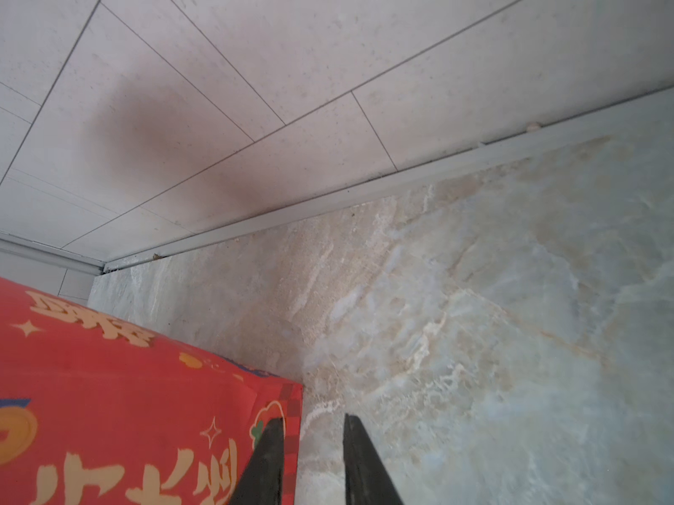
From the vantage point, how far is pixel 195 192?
33.4 centimetres

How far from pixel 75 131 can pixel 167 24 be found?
16.5 centimetres

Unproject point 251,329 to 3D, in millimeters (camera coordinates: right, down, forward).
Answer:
(-90, 76, 283)

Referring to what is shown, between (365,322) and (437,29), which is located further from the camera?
(365,322)

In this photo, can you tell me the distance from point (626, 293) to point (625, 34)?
12.7 centimetres

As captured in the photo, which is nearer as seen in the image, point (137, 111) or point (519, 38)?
point (519, 38)

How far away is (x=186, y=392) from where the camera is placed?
0.498 feet

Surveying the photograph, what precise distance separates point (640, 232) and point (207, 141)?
301 mm

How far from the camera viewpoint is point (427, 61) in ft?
0.61

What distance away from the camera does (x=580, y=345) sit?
15.5cm

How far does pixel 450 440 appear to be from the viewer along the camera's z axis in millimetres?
168

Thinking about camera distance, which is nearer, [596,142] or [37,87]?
[596,142]

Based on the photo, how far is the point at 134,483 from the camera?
12.2cm

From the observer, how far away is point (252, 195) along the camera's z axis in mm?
330

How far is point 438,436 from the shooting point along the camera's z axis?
172mm

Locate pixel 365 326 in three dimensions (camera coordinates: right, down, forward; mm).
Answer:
(20, 55, 219)

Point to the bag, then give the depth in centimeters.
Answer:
(75, 394), 11.2 centimeters

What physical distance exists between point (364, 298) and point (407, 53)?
155 millimetres
